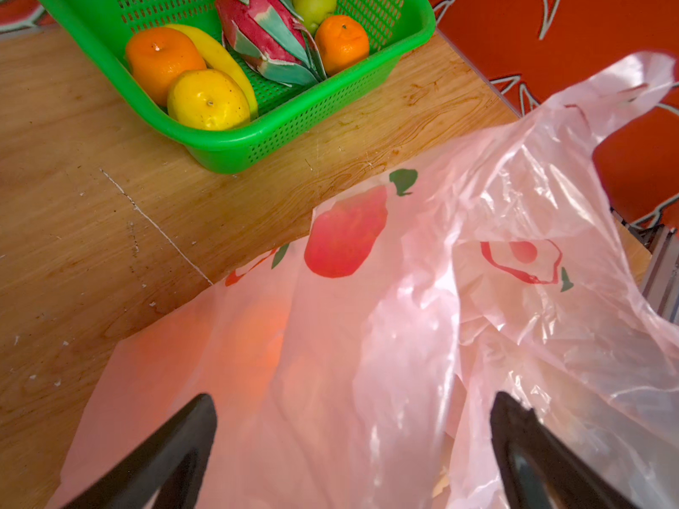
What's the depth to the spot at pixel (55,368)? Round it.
Looks like 23 cm.
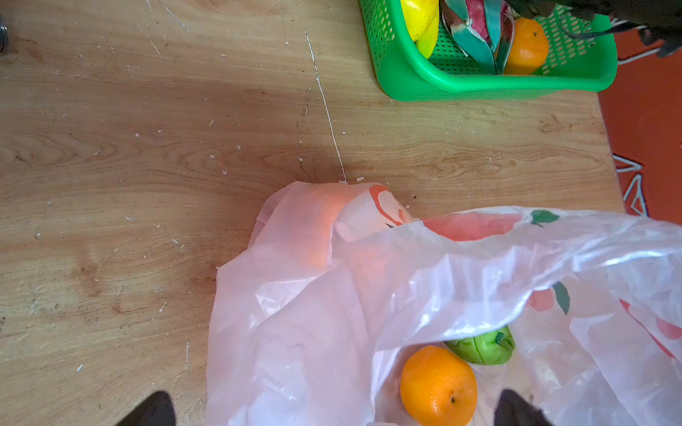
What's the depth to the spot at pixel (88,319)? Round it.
Looks like 24 cm.
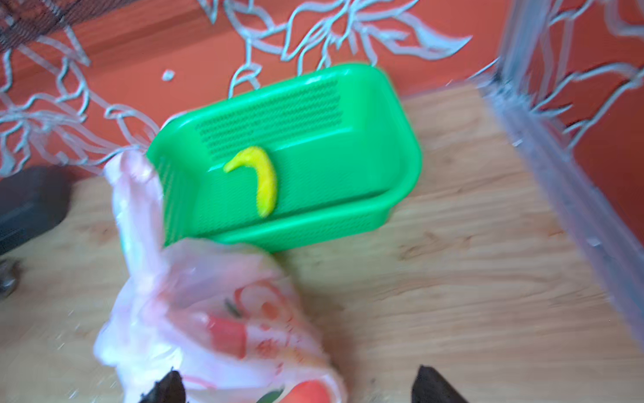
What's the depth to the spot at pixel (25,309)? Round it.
Looks like 45 cm.
